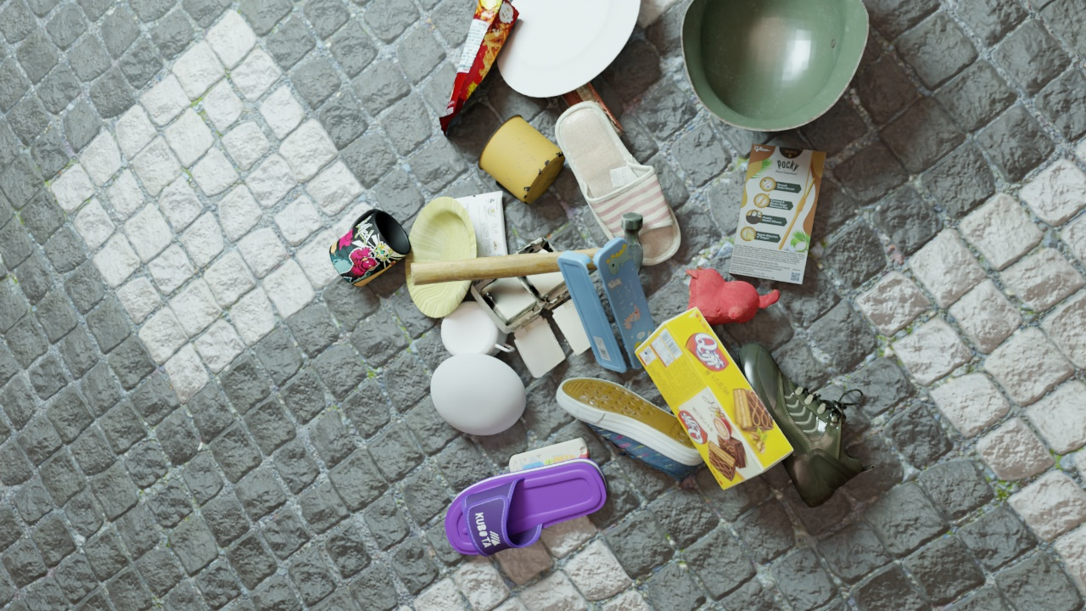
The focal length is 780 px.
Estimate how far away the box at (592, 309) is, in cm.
112.0
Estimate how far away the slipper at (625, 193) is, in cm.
112.6
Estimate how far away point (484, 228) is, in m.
1.21
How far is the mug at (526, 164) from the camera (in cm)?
117.6
